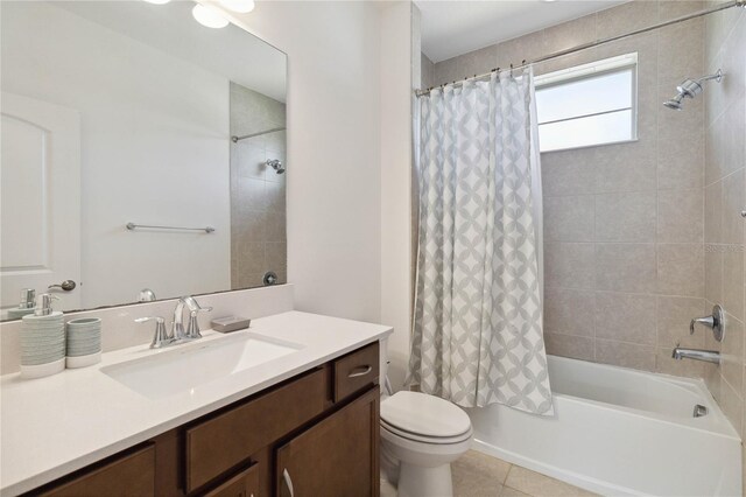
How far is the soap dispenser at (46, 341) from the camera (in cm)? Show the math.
Edges: (42, 293), (41, 377)
Real span ≈ 19.7 cm
Span in pixels = √((42 − 41)² + (377 − 293)²) = 84 px
Focal length ≈ 340 px
Depth = focal length × real span / span in pixels = 340 × 19.7 / 84 = 79.7 cm
